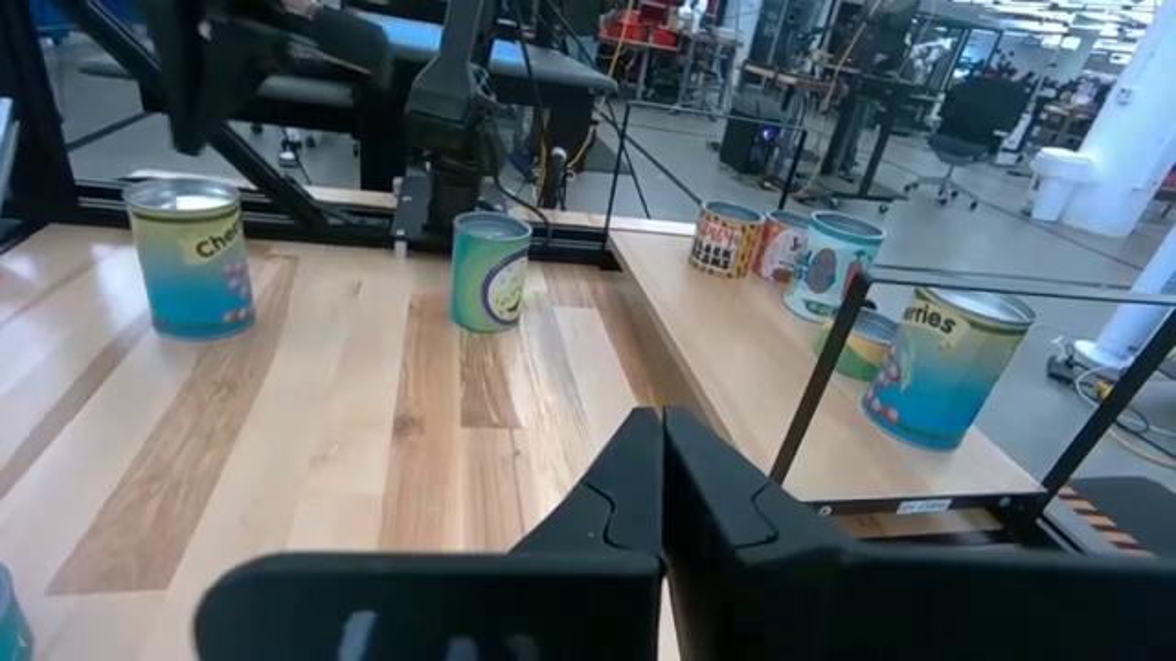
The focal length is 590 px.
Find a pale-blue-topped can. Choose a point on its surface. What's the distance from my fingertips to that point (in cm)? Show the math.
Where the fingertips would meet: pixel (656, 434), depth ~ 10.9 cm
Pale-blue-topped can: pixel (491, 235), depth ~ 50.9 cm
Forward = object depth - fingertip depth = 50.9 - 10.9 = 40.0 cm
Right of the fingertips ~ -10.3 cm
Down from the fingertips ~ -10.3 cm
Straight-line distance = sqrt(forward**2 + right**2 + down**2) = sqrt(40.0**2 + (-10.3)**2 + (-10.3)**2) = 42.6 cm
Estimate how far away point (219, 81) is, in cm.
34.1
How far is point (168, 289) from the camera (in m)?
0.423
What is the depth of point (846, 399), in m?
0.430
